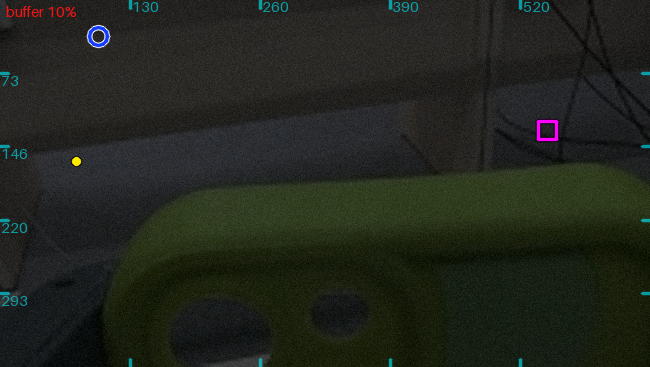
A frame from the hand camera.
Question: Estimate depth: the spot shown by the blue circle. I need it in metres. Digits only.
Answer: 1.45

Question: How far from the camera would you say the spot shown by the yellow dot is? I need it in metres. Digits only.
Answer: 2.26

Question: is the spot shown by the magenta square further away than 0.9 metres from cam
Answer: yes

